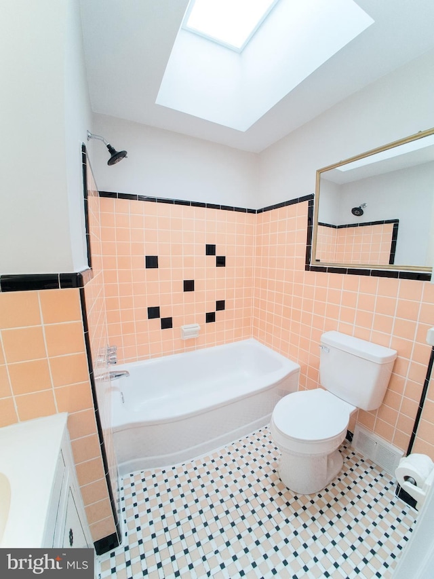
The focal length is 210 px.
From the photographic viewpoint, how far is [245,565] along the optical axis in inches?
36.2

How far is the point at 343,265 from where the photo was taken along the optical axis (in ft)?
4.80

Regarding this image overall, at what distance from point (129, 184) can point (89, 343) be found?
1.39 m

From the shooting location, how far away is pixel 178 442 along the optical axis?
1367mm

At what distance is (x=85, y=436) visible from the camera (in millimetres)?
803

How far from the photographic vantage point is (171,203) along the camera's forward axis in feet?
5.94

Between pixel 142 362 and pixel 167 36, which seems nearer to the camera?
pixel 167 36

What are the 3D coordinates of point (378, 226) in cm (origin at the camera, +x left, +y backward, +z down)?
(-100, -130, -39)

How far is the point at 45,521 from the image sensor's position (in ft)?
1.53

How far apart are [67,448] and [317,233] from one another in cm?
185

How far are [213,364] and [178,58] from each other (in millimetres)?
2362

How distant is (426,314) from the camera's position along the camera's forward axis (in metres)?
1.10

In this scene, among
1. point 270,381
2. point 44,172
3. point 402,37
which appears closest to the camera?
point 44,172

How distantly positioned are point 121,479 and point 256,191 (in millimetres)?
2545

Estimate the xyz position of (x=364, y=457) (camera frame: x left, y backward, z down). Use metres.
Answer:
(-0.99, -1.42, 1.13)

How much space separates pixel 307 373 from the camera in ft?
5.80

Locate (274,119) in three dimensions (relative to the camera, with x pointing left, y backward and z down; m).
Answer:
(-0.42, -1.54, -1.25)

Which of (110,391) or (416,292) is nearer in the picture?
(416,292)

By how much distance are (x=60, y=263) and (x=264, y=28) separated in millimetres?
1802

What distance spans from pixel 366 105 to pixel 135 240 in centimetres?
178

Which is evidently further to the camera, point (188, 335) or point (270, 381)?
point (188, 335)

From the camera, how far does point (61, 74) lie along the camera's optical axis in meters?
0.61

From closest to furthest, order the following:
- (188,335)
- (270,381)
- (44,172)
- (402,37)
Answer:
1. (44,172)
2. (402,37)
3. (270,381)
4. (188,335)
